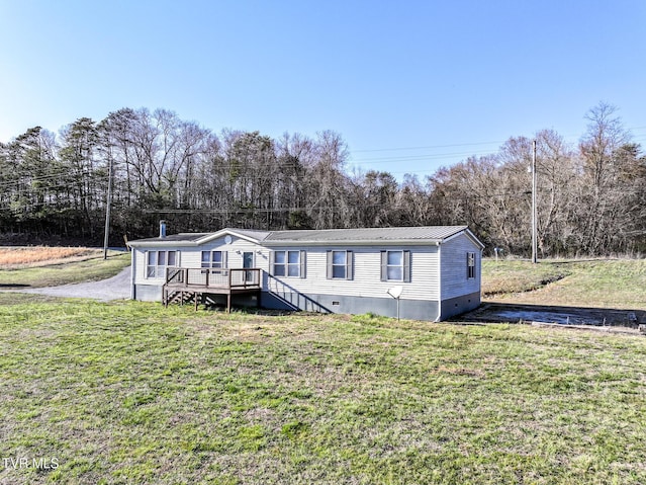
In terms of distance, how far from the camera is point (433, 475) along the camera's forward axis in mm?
3565

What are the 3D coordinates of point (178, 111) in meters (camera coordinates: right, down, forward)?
(-15.56, -14.03, 40.74)

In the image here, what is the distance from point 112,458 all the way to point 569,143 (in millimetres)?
32378

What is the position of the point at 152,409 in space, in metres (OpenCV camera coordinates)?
(-2.28, 2.22, 5.05)

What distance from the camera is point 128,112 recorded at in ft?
129

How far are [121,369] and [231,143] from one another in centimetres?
3446

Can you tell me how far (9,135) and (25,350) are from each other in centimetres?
4725

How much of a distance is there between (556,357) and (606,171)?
80.3ft

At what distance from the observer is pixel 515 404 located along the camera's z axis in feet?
16.9

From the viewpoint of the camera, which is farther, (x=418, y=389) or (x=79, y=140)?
(x=79, y=140)

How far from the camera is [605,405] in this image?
5104 millimetres

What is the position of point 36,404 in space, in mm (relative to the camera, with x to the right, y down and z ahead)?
(-3920, 2217, 5188)

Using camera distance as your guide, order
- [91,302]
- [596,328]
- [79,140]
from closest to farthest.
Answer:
[596,328] → [91,302] → [79,140]

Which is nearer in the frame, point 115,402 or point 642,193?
point 115,402

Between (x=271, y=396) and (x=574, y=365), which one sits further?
(x=574, y=365)

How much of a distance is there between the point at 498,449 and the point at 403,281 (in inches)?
312

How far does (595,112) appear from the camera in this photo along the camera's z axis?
25.9 meters

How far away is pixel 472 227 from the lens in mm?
31265

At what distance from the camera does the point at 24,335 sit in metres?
9.01

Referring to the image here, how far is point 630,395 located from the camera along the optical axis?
544cm

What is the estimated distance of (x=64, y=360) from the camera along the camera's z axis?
710 cm

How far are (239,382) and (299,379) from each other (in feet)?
3.18

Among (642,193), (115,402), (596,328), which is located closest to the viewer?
(115,402)
